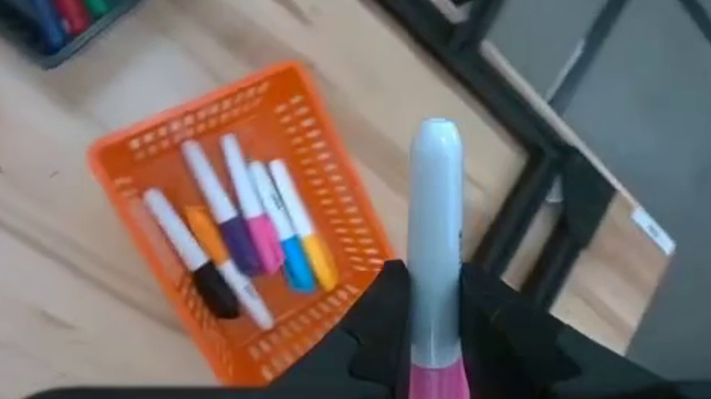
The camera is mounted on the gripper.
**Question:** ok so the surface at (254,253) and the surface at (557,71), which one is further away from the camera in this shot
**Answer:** the surface at (557,71)

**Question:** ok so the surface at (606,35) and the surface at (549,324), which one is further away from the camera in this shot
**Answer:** the surface at (606,35)

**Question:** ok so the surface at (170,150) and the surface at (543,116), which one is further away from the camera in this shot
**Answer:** the surface at (543,116)

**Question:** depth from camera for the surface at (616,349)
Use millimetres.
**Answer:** roughly 427 mm

